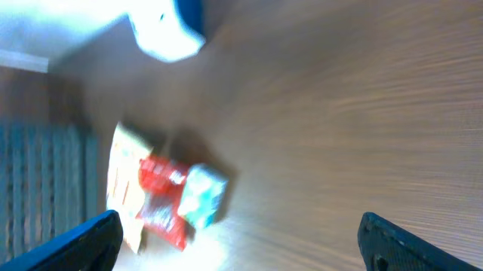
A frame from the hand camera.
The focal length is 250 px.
What is the projected distance from the fingertips to the red crinkly plastic snack packet at pixel [163, 174] along the approach direction, in centimeters? Answer in JSON. -> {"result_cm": 25}
left/right distance from the fingertips to the red crinkly plastic snack packet at pixel [163, 174]
Give it in centimeters. Answer in JSON. Positive means right. -> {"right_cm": -12}
